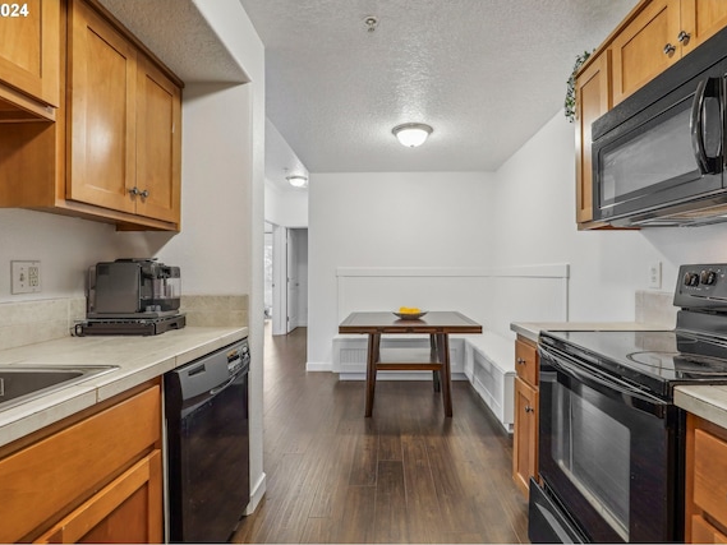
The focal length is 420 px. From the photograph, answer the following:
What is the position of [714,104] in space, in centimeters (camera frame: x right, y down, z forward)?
(92, -44, 107)

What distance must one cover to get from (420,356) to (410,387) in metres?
0.50

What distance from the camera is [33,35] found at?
1278 millimetres

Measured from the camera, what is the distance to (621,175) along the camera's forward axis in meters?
1.57

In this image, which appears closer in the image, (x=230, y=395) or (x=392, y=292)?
(x=230, y=395)

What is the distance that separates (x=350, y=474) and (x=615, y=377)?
170 centimetres

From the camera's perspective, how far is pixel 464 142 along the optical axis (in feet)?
12.3

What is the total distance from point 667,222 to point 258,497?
224 cm

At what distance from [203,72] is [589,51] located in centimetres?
195

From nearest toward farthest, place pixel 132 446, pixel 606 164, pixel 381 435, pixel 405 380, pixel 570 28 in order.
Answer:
1. pixel 132 446
2. pixel 606 164
3. pixel 570 28
4. pixel 381 435
5. pixel 405 380

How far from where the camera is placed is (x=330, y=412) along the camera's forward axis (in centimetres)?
345

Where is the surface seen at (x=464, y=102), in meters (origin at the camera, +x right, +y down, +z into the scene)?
(0.70, -1.17, 2.88)

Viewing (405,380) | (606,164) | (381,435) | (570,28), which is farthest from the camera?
(405,380)

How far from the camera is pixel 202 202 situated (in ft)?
6.92

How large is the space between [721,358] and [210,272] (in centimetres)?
202

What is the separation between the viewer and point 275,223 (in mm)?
7314

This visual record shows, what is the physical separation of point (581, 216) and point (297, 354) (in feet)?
15.1

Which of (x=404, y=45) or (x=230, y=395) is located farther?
(x=404, y=45)

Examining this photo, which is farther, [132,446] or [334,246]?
[334,246]

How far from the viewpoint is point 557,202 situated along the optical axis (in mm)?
3106

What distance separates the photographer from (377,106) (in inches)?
118

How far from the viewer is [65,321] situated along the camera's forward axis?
179cm

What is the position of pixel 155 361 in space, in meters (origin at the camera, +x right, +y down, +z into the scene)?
(-0.62, 0.27, 1.29)
